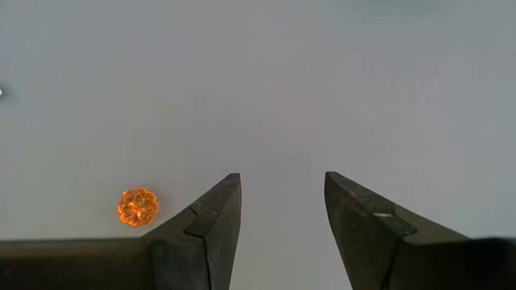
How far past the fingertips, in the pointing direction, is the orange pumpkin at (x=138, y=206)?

40 mm in the pointing direction.

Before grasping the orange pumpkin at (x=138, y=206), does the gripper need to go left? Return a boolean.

True

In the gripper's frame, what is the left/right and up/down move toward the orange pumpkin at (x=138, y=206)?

It's 84 mm left and 36 mm down.

